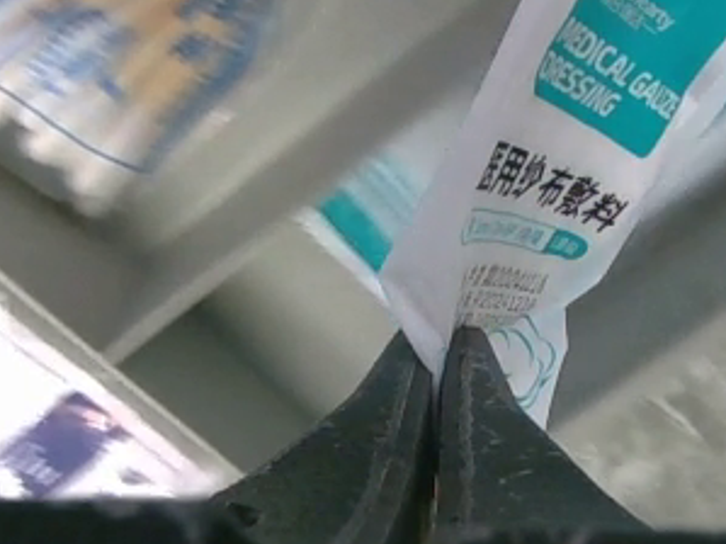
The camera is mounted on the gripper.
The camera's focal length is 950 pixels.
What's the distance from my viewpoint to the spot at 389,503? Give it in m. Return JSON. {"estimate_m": 0.081}
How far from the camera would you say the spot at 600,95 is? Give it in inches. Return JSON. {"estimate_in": 5.1}
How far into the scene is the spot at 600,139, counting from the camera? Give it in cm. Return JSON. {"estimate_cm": 13.6}
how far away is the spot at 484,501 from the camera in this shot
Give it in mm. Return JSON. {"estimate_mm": 81}
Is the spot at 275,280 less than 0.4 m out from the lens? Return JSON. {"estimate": true}
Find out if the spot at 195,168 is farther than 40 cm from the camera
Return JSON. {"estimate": false}
